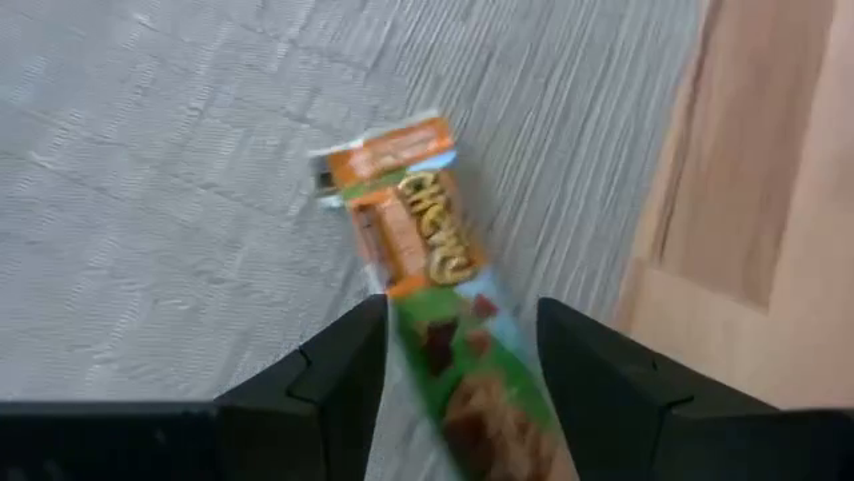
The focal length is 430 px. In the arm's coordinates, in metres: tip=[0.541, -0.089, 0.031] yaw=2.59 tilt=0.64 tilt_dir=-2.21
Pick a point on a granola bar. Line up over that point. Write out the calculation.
Granola bar: at (426, 267)
Going straight down, the gripper lands at: (469, 320)
Offset right in the image ≈ -0.011 m
Offset up in the image ≈ 0.013 m
Image right, in the arm's axes = (cos(yaw), sin(yaw)) = (cos(2.59), sin(2.59)) = (-0.852, 0.524)
Image up, in the arm's axes = (-sin(yaw), cos(yaw)) = (-0.524, -0.852)
Move = offset right × image right + offset up × image up = -0.011 × (-0.852, 0.524) + 0.013 × (-0.524, -0.852) = (0.003, -0.017) m
Target = tip + move = (0.541, -0.089) + (0.003, -0.017) = (0.544, -0.106) m
Length of the move = √(0.003² + (-0.017)²) = 0.017 m
Already lined up (within 0.02 m)? 0.017 < 0.02, so yes
